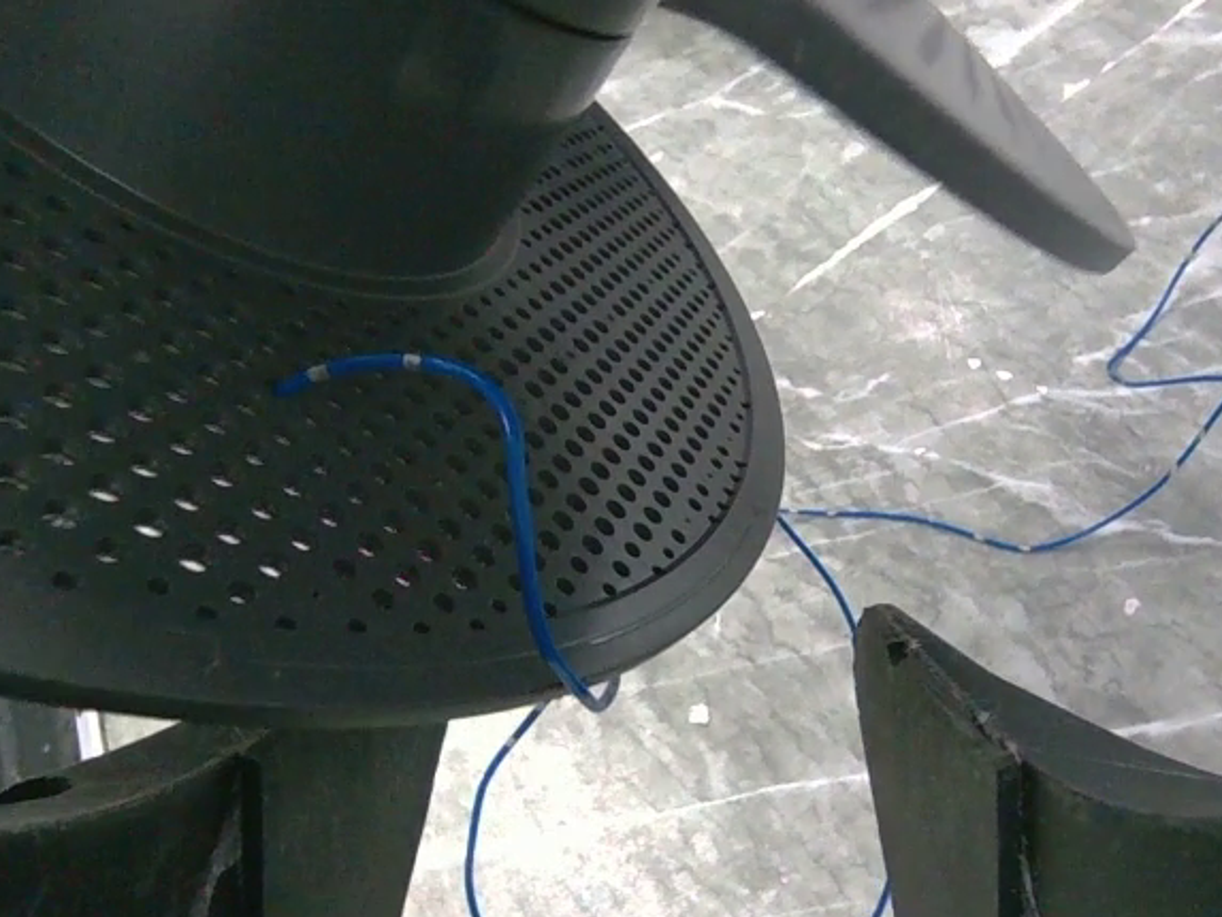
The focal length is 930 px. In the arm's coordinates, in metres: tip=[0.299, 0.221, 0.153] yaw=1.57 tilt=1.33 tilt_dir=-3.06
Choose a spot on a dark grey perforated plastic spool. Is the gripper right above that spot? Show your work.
Dark grey perforated plastic spool: pixel (86, 527)
Spot straight below the gripper: (655, 623)
Offset right in the image ~ -0.012 m
Offset up in the image ~ -0.019 m (as if seen from straight overhead; perspective puts the point's pixel above the landing spot)
Image right, in the arm's axes = (cos(yaw), sin(yaw)) = (cos(1.57), sin(1.57)) = (0.001, 1.000)
Image up, in the arm's axes = (-sin(yaw), cos(yaw)) = (-1.000, 0.001)
Move = offset right * image right + offset up * image up = -0.012 * (0.001, 1.000) + (-0.019) * (-1.000, 0.001) = (0.019, -0.012) m
Target = tip + move = (0.299, 0.221) + (0.019, -0.012) = (0.318, 0.209) m
Distance to move = sqrt(0.019**2 + (-0.012)**2) = 0.022 m
Lined up (within 0.02 m)? 0.022 >= 0.02, so no
